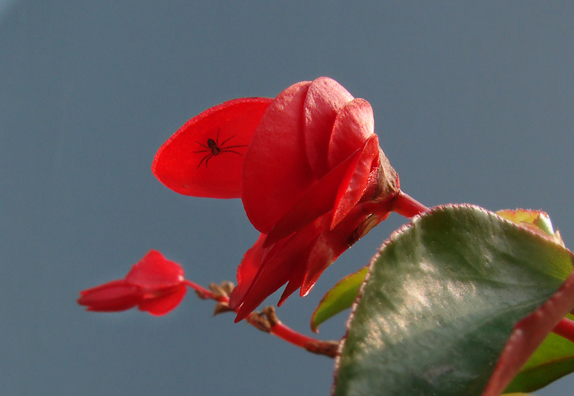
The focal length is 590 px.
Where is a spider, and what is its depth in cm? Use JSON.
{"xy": [216, 148], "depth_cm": 12.1}
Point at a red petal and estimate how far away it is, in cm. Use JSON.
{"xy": [277, 161], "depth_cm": 9.9}
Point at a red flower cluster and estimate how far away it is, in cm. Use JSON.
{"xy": [287, 180], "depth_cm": 10.2}
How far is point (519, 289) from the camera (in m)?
0.103
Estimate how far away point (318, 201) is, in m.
0.099
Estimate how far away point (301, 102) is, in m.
0.102
